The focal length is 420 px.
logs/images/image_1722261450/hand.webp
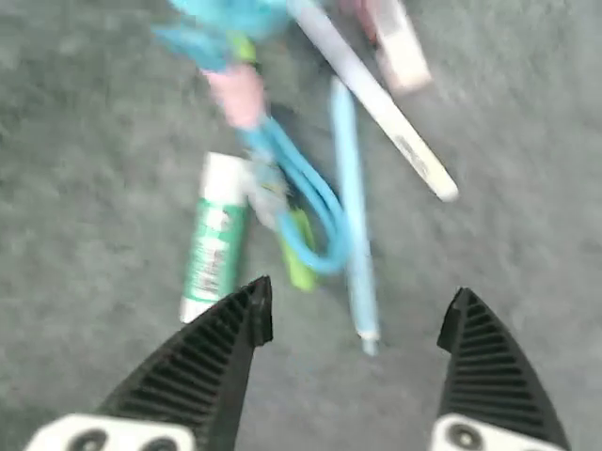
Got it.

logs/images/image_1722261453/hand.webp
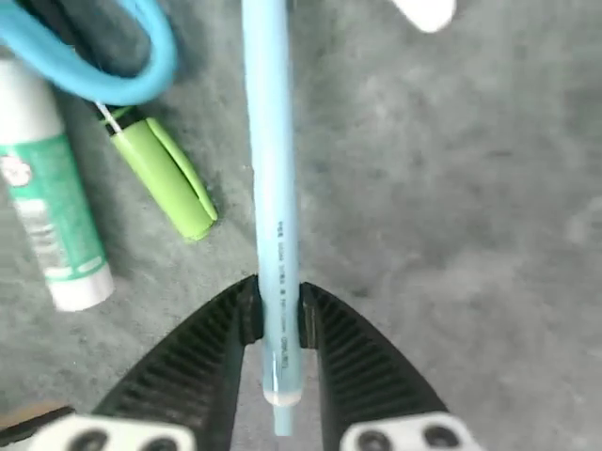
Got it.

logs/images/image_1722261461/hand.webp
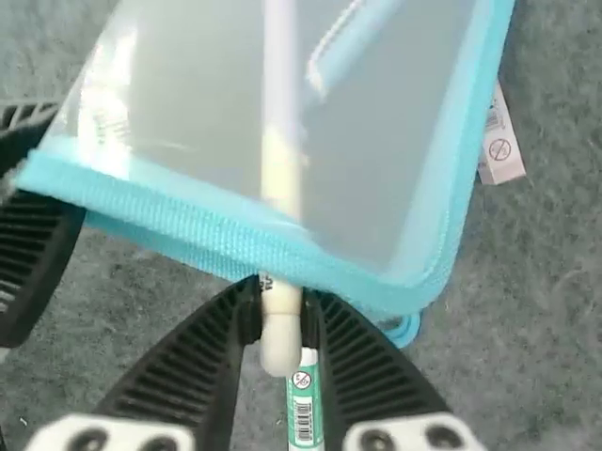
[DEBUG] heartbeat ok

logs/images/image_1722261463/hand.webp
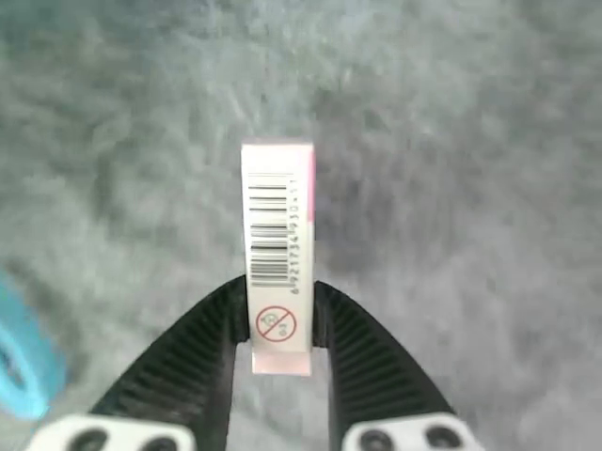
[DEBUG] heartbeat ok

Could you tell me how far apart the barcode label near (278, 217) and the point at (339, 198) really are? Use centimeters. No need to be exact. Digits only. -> 3
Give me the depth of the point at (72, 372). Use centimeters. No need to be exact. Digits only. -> 18
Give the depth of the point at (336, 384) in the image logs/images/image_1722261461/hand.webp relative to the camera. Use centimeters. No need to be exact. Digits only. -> 9
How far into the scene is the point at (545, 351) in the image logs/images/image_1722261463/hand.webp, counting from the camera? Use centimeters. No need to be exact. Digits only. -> 16
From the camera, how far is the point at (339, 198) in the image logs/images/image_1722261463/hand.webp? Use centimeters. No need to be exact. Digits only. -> 14
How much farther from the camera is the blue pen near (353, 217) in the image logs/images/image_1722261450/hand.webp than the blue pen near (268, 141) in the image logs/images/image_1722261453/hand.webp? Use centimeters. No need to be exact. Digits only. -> 11
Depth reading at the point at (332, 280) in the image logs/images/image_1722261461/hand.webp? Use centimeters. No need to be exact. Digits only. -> 14
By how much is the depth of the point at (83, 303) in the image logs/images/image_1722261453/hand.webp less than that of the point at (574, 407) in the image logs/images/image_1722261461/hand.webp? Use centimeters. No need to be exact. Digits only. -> 9
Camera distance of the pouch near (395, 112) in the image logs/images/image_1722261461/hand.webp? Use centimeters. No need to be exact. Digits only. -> 21
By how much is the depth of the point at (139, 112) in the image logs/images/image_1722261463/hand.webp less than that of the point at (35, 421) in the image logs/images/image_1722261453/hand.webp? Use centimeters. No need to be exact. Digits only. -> 8
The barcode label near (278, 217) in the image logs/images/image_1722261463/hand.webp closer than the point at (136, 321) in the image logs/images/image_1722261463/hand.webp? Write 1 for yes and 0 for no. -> 1
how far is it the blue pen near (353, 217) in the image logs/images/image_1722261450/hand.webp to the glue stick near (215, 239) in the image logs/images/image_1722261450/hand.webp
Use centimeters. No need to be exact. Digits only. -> 7
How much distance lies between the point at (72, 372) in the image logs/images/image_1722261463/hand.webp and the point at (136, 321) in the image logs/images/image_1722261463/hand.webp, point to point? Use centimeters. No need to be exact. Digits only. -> 4
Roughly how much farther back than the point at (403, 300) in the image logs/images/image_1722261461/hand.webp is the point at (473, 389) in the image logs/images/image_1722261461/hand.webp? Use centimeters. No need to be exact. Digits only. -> 9
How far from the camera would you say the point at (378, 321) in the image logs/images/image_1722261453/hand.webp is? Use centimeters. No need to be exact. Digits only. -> 17
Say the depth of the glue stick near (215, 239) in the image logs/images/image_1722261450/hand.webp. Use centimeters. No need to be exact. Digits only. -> 20
